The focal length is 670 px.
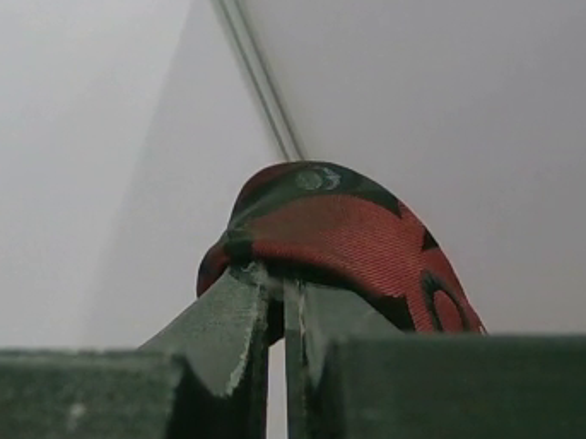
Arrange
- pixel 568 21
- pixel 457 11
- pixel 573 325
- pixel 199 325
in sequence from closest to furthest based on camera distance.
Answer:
pixel 199 325 → pixel 568 21 → pixel 457 11 → pixel 573 325

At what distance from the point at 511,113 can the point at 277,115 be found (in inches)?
14.03

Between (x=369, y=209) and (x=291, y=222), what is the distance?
1.6 cm

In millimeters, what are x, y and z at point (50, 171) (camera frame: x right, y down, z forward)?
(-275, -55, 760)

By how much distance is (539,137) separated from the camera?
774mm

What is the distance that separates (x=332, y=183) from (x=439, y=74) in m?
0.735

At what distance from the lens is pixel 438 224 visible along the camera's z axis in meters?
0.913

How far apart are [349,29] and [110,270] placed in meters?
0.433

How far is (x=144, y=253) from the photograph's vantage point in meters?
0.829

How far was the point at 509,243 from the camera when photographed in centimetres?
85.6

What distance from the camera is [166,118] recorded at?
0.880 metres

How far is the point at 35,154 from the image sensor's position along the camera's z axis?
2.459 ft

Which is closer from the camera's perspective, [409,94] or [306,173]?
[306,173]

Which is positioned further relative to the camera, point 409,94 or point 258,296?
point 409,94

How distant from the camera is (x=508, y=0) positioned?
0.731m

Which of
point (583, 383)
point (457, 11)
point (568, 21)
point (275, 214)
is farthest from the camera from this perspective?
point (457, 11)

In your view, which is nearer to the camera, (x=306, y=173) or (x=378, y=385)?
(x=378, y=385)

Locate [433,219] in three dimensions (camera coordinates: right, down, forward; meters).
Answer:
(0.190, -0.001, 0.916)

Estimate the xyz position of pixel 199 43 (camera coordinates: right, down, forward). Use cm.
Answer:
(-13.3, -25.0, 93.4)

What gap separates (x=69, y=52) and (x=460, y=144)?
495mm

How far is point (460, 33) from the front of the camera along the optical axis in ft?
2.567

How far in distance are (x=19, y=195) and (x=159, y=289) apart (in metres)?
0.204

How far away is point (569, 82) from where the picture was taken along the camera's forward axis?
2.382ft
